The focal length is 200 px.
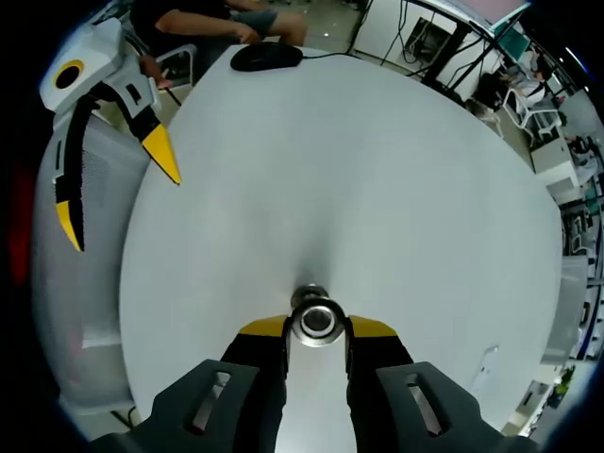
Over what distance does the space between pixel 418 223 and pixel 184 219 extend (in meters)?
0.27

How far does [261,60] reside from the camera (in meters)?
0.22

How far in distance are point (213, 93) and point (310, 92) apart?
0.464 ft

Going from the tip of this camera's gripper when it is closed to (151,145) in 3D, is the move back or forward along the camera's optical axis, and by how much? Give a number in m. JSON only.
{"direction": "back", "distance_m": 0.023}

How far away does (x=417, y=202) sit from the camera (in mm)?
214

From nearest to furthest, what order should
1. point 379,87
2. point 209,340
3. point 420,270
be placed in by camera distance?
point 209,340 < point 420,270 < point 379,87

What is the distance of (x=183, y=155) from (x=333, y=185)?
188mm

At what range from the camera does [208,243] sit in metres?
0.19

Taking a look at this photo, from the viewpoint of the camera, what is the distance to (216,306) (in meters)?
0.18

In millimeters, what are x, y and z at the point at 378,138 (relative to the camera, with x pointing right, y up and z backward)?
(87, 116, -223)

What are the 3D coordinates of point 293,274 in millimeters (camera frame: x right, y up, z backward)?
(-15, -43, -190)

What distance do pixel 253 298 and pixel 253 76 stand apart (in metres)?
0.30

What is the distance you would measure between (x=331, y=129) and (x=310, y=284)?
0.582 feet

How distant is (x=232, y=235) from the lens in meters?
0.19

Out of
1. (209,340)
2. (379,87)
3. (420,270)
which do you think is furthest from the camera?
(379,87)

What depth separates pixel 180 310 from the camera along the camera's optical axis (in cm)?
17.4

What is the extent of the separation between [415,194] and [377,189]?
5.3cm

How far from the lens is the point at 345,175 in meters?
0.21

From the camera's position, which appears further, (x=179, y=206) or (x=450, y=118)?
(x=450, y=118)

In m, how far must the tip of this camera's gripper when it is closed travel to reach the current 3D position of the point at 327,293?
0.06

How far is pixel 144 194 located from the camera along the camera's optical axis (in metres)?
0.19

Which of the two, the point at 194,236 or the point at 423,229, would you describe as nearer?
the point at 194,236

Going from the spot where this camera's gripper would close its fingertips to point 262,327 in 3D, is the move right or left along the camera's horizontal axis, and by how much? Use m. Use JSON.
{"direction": "left", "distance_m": 0.027}

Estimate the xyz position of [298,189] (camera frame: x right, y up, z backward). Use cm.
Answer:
(-1.2, 4.2, -20.4)

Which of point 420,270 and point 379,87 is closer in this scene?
point 420,270

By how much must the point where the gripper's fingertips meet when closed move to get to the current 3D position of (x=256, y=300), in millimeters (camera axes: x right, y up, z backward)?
(-57, -7, -58)

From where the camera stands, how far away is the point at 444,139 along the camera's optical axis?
0.24 metres
